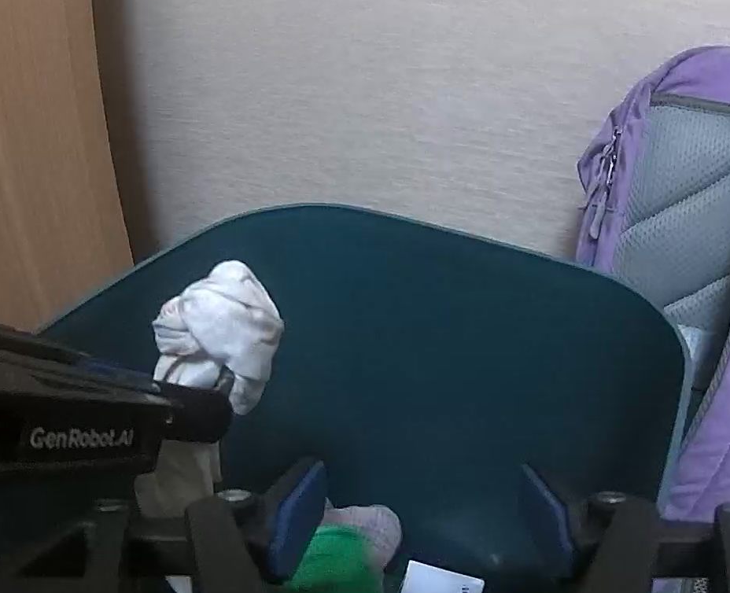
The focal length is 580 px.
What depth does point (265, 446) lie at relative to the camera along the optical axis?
0.340 m

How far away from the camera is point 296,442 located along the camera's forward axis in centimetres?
34.9

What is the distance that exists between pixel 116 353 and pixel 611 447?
22.5 cm

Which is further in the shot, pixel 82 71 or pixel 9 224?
pixel 9 224

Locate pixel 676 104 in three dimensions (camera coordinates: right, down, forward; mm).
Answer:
(194, -126, 322)

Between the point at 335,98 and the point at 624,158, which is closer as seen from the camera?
the point at 624,158

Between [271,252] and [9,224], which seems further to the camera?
[9,224]

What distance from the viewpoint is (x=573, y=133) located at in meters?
0.452

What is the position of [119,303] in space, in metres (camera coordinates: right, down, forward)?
(-0.106, 0.002, 0.239)

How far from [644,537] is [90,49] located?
0.582m

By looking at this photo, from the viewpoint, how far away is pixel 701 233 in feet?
1.037

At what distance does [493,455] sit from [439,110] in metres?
0.314

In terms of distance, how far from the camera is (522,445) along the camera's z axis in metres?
0.297

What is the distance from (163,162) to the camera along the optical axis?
68.1 cm

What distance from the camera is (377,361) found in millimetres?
323

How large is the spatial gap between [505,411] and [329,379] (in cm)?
10.2

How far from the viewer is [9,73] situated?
491mm
